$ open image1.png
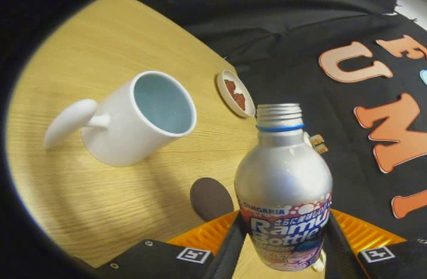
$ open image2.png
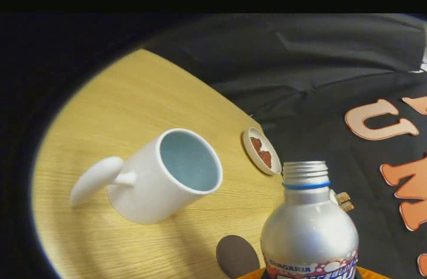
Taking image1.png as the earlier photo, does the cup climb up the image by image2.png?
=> no
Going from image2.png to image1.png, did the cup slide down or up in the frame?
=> up
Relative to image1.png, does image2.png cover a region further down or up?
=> up
